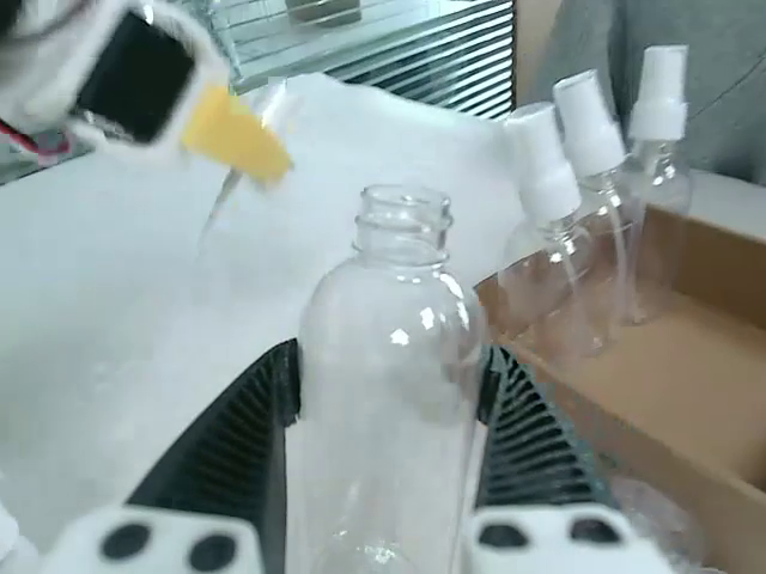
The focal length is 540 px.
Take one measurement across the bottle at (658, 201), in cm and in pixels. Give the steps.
Real span ≈ 14.8 cm
Edges: (655, 47), (661, 312)
Apparent span = sqrt((661 - 655)^2 + (312 - 47)^2) = 265 px
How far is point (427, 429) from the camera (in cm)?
13.1
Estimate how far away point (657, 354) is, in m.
0.298
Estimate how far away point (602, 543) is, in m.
0.073
